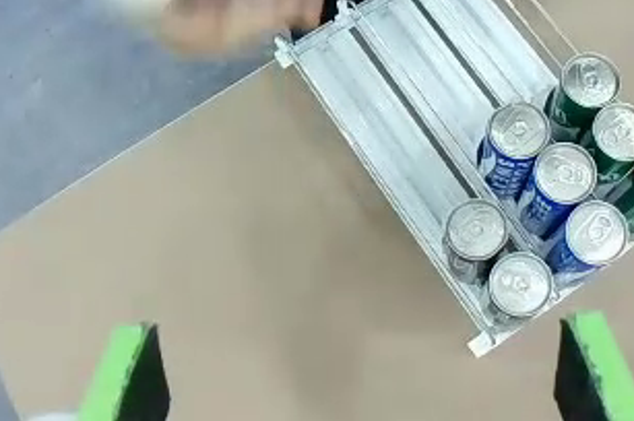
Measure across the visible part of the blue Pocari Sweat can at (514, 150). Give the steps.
Actual size ~ 4.4 cm
Edge pixels: (486, 135), (533, 160)
Size in the image = sqrt((533 - 486)**2 + (160 - 135)**2) = 53 px
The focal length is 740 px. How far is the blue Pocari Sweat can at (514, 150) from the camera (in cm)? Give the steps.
Depth = focal length * actual size / size in the image = 740 * 4.4 / 53 = 61.4 cm
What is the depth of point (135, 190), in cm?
75.6
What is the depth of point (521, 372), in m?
0.66
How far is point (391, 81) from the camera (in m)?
0.78
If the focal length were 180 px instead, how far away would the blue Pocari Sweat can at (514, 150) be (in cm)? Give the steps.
Depth = focal length * actual size / size in the image = 180 * 4.4 / 53 = 14.9 cm
